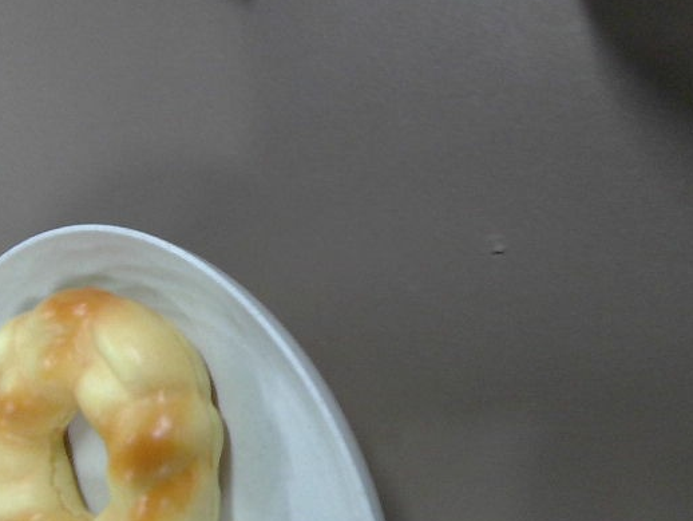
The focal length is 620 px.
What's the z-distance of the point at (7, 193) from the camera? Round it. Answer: approx. 26 centimeters
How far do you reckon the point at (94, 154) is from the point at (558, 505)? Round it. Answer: approx. 22 centimeters
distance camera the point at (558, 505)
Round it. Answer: approx. 20 centimeters
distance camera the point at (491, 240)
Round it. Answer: approx. 21 centimeters
